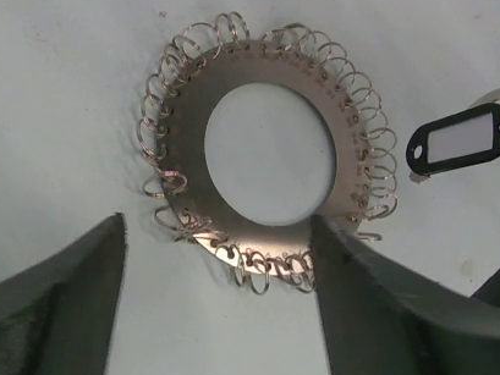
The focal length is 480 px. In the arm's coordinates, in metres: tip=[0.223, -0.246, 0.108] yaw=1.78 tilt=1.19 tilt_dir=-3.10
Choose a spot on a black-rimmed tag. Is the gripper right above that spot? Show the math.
Black-rimmed tag: at (461, 142)
Where the gripper would land: (143, 258)
Gap right in the picture ≈ 0.095 m
Gap up in the picture ≈ 0.035 m
Picture right, in the arm's axes = (cos(yaw), sin(yaw)) = (cos(1.78), sin(1.78)) = (-0.208, 0.978)
Picture up, in the arm's axes = (-sin(yaw), cos(yaw)) = (-0.978, -0.208)
Move = gap right · picture right + gap up · picture up = 0.095 · (-0.208, 0.978) + 0.035 · (-0.978, -0.208) = (-0.054, 0.086) m
Target = tip + move = (0.223, -0.246) + (-0.054, 0.086) = (0.169, -0.160) m
Length of the move = √((-0.054)² + 0.086²) = 0.102 m
Lined up (within 0.02 m)? 0.102 ≥ 0.02, so no
